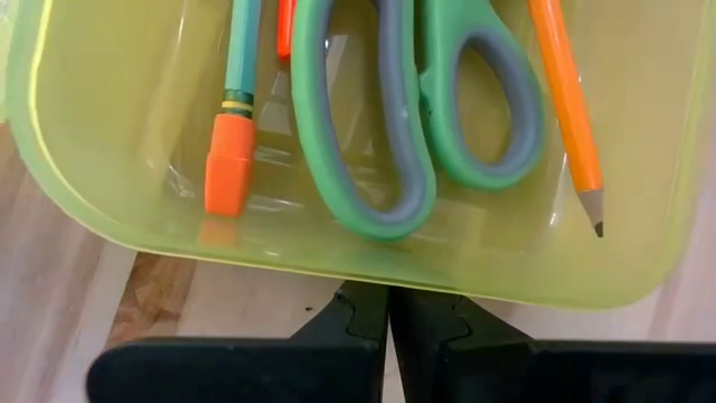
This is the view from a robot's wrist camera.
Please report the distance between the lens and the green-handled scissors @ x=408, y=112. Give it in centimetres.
10.6 cm from the camera.
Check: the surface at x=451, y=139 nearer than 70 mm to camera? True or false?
False
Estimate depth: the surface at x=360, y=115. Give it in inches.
About 5.1 in.
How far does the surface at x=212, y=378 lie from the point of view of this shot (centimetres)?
The camera is 3.5 cm from the surface at x=212, y=378.
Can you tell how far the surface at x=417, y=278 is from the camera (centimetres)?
The depth is 8.4 cm.
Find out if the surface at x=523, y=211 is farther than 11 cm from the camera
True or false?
True
